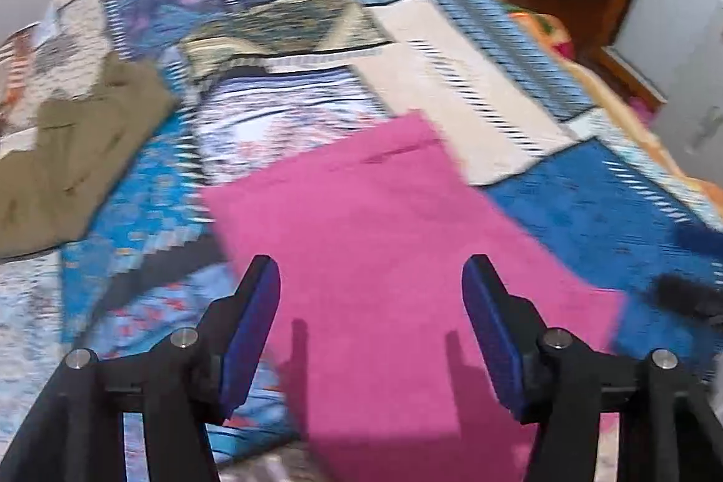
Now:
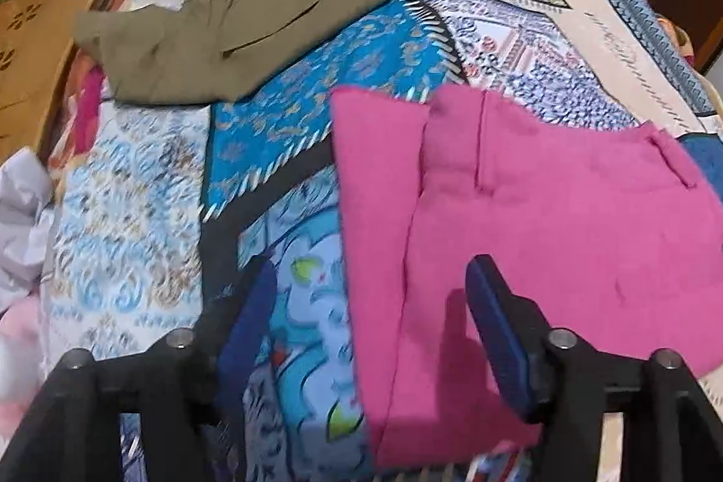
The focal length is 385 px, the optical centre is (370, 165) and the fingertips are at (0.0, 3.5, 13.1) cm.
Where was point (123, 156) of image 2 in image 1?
[6, 309]
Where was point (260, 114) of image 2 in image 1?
[90, 253]
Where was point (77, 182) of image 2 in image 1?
out of view
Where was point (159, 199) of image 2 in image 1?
[34, 342]
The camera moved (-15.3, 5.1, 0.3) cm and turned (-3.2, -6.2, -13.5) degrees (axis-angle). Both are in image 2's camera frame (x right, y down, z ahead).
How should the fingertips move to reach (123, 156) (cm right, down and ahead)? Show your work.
Match in image 1: (6, 309)
Lens distortion: too large to triangulate
Depth ≈ 25.7 cm
Right of the camera ≈ -19.5 cm
Down from the camera ≈ -0.7 cm
From the fingertips = (right, down, depth) − fingertips = (-19.5, -0.7, 25.7) − (0.0, 3.5, 13.1) = (-19.5, -4.2, 12.6) cm
Would closing now pinch that exact spot? no
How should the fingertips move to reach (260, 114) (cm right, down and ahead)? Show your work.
Match in image 1: (90, 253)
Lens distortion: too large to triangulate
Depth ≈ 31.3 cm
Right of the camera ≈ -9.3 cm
Down from the camera ≈ -4.4 cm
From the fingertips = (right, down, depth) − fingertips = (-9.3, -4.4, 31.3) − (0.0, 3.5, 13.1) = (-9.3, -7.9, 18.2) cm
Would closing now pinch that exact spot? no
